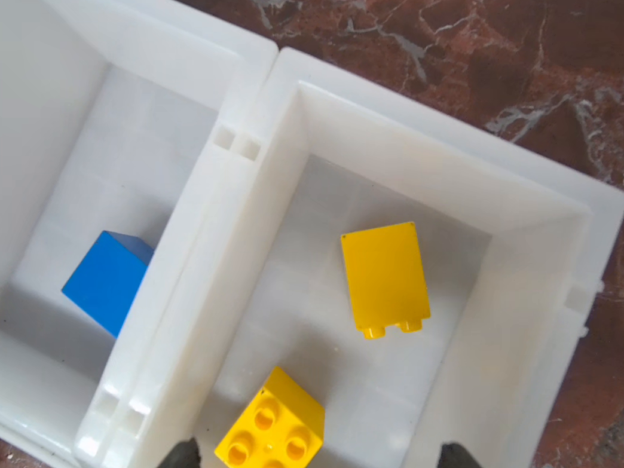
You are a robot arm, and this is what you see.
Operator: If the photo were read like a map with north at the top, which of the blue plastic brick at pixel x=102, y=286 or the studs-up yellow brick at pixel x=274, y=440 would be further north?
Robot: The blue plastic brick
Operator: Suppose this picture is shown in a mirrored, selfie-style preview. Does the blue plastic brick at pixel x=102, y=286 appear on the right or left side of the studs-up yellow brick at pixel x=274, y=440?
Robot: Right
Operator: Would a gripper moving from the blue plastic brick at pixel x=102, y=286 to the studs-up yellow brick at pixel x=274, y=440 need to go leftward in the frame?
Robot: No
